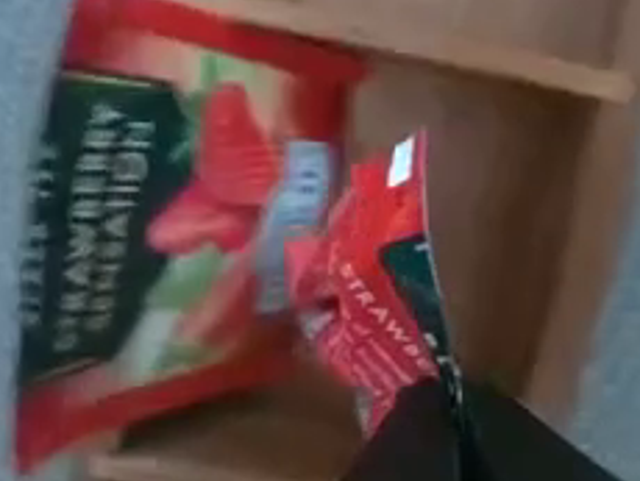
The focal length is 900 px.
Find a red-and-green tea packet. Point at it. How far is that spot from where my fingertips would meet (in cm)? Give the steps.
Where the fingertips would meet: pixel (441, 409), depth ≈ 11.0 cm
Red-and-green tea packet: pixel (193, 134), depth ≈ 14.1 cm
Forward = object depth - fingertip depth = 14.1 - 11.0 = 3.1 cm
Right of the fingertips ≈ -3.6 cm
Down from the fingertips ≈ -3.7 cm
Total distance = √(forward² + right² + down²) = √(3.1² + (-3.6)² + (-3.7)²) = 6.0 cm
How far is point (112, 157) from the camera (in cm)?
13.2
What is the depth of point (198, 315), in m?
0.151
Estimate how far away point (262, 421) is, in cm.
16.9
